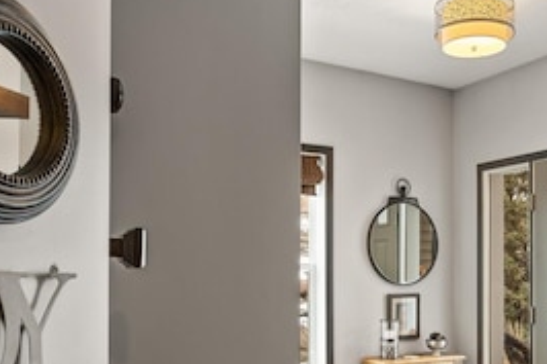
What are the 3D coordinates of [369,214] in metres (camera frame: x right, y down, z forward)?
(0.69, 0.23, 4.59)

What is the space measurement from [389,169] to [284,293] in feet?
9.11

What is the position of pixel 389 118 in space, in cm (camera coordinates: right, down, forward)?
(86, -46, 478)

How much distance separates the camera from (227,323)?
6.64 ft

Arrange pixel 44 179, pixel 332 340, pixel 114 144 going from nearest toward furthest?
pixel 44 179 → pixel 114 144 → pixel 332 340

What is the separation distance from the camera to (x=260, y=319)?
206 centimetres

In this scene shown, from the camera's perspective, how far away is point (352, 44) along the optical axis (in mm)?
4248

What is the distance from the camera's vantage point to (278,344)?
2069mm

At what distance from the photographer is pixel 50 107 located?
121 cm

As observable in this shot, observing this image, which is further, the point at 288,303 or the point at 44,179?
the point at 288,303

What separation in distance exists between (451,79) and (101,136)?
3849mm

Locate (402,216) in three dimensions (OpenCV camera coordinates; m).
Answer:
(0.94, 0.25, 4.68)

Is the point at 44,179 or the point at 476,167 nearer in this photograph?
the point at 44,179

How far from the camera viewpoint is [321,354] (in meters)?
4.33

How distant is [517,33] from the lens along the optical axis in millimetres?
3860

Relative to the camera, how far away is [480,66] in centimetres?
448

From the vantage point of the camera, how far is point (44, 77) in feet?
3.95

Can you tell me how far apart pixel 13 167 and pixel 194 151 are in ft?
3.17

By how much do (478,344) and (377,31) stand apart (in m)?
2.31

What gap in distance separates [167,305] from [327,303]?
2.55 metres

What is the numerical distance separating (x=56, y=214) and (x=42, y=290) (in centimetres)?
13

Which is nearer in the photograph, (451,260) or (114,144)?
(114,144)

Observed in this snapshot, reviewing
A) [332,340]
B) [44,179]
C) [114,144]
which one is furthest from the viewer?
[332,340]
